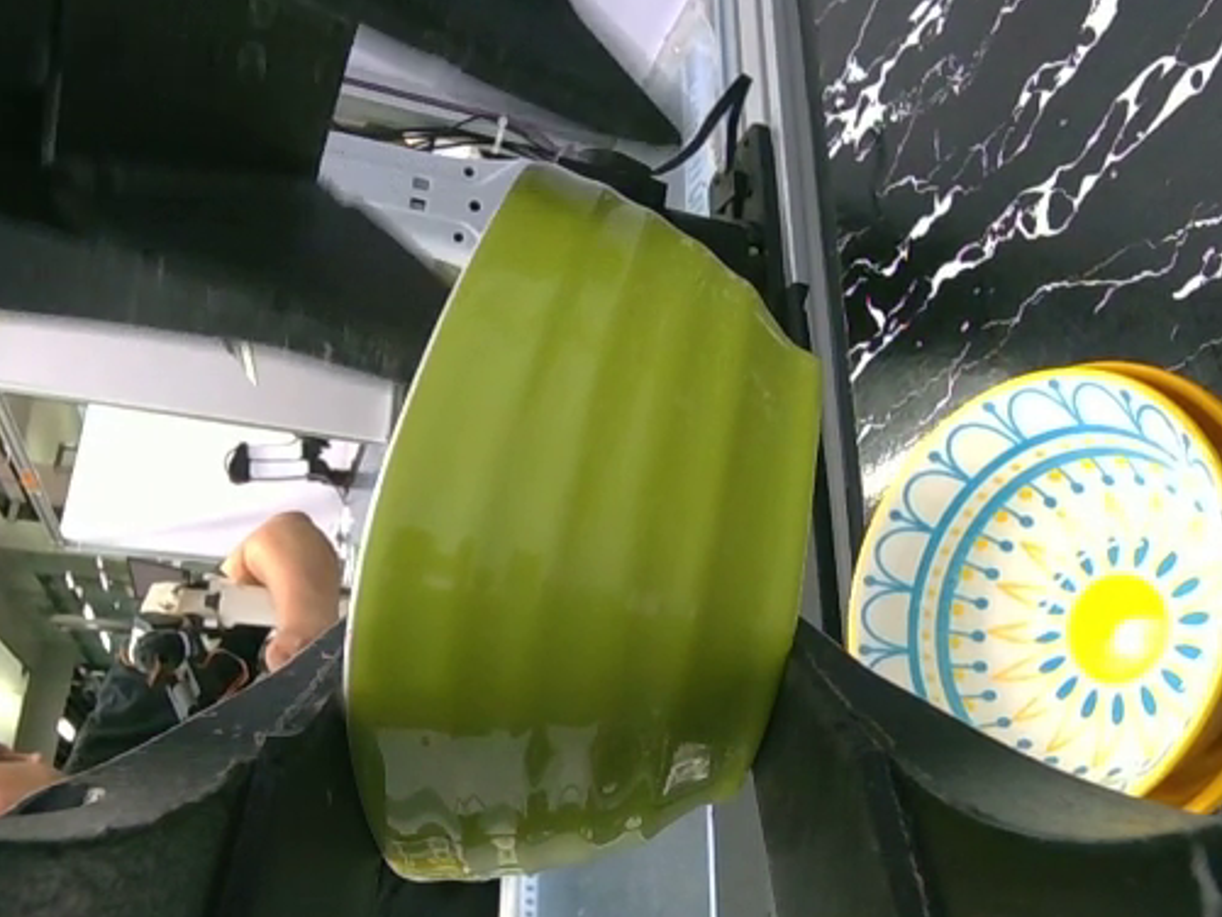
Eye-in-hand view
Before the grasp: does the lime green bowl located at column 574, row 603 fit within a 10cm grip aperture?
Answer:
Yes.
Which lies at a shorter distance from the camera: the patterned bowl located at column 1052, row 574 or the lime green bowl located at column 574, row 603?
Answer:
The lime green bowl.
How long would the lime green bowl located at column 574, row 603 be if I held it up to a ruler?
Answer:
About 8.7cm.
